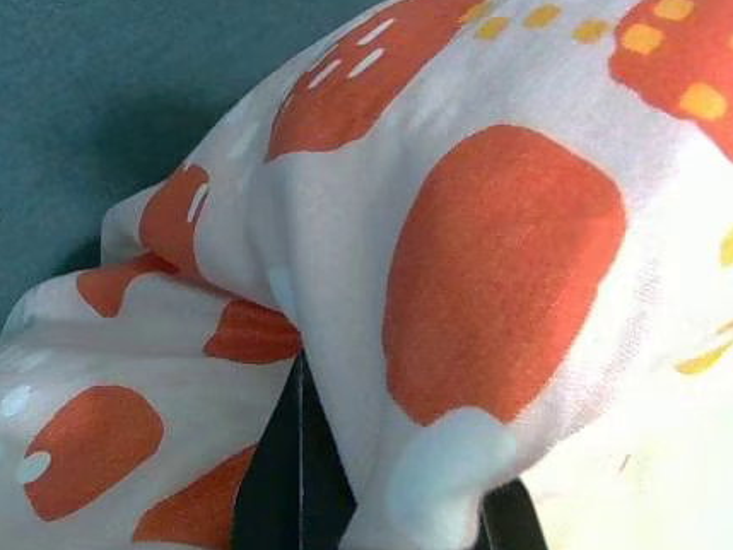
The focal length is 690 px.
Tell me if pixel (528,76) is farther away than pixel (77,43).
nope
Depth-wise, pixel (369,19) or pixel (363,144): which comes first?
Pretty sure it's pixel (363,144).
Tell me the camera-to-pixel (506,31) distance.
Looks like 8.0cm.
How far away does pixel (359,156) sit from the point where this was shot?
I'd say 8.0cm.
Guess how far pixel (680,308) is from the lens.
I'd say 6.4cm.
